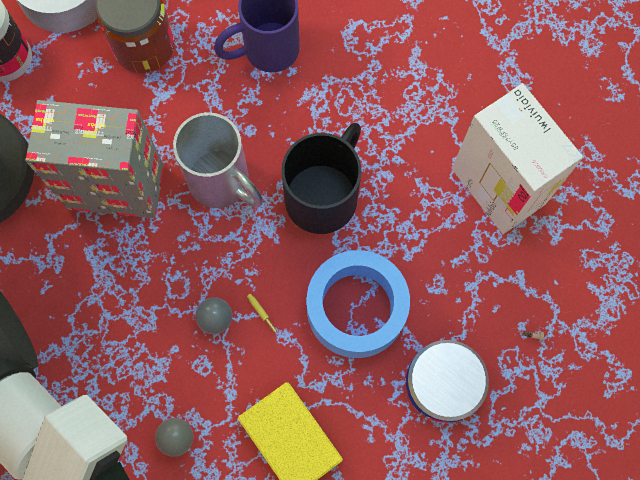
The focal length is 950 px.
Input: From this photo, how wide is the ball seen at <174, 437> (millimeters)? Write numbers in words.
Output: thirty-eight millimetres
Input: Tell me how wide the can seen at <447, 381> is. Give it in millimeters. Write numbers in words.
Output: eighty-seven millimetres
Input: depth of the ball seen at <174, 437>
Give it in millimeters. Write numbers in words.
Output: nine hundred seventy-three millimetres
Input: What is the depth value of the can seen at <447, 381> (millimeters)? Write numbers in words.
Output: nine hundred ninety-three millimetres
